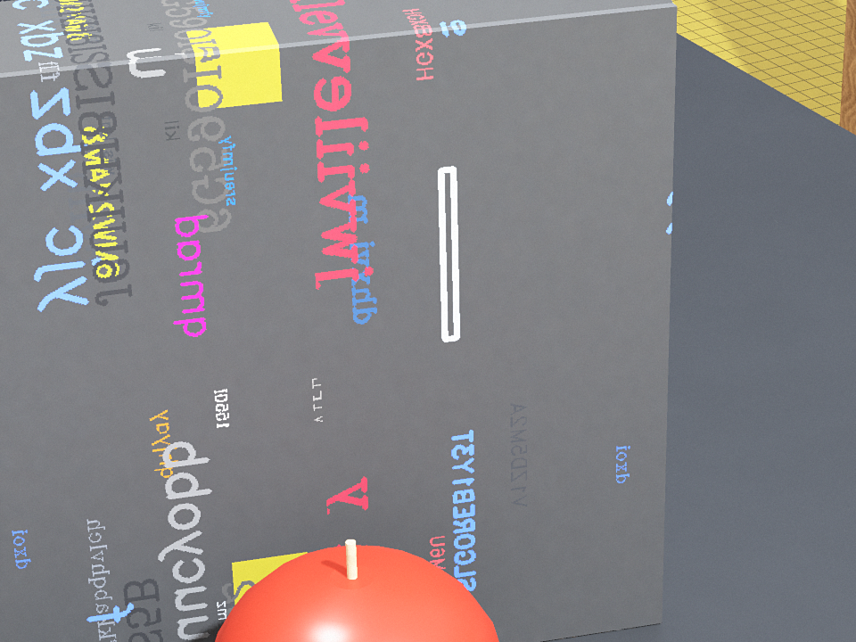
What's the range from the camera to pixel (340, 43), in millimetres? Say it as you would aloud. Six hundred three millimetres
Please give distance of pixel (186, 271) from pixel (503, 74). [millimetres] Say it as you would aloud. Ninety-four millimetres
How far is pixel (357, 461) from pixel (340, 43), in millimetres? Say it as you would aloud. One hundred twenty millimetres
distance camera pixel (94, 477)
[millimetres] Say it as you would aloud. Six hundred forty-two millimetres
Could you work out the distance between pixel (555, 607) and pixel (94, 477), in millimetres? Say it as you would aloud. One hundred forty millimetres
